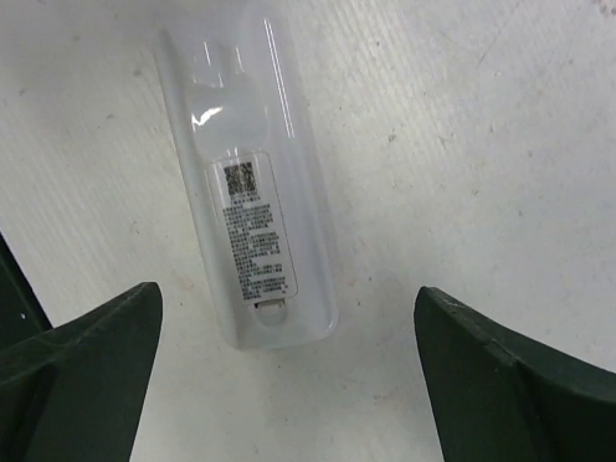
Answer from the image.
Now find how far point 350,159 is from the white remote control located at 249,225. Tell me briefly.
I get 5.0 cm.
What depth does the camera see the white remote control located at 249,225 at? Tell me briefly.
18.3 cm from the camera.
the camera and point 128,406 more than 30 cm apart? Return a boolean.
false
quick q: point 384,152 farther from cam than point 596,426? Return a boolean.
true
In this photo, does point 14,296 lie less than 10 cm from the point the shot was taken from? Return a boolean.
false
Say whether point 350,159 is located less than 33 cm from the camera that shot this. Return a boolean.
true
Please tell me the depth of point 597,227 as seen from the camera. Tell me briefly.
Point 597,227 sits about 19.5 cm away.
